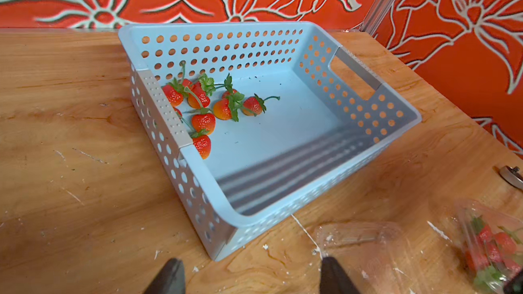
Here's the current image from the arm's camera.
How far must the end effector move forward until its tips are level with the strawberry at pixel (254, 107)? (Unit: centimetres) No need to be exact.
25 centimetres
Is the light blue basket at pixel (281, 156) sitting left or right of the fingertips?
right
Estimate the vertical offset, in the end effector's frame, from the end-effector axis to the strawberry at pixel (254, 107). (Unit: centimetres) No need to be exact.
down: 6 centimetres
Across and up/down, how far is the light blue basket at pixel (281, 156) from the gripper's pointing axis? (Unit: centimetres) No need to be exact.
right: 4 centimetres / down: 10 centimetres
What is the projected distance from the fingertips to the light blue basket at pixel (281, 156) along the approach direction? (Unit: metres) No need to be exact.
0.21 metres
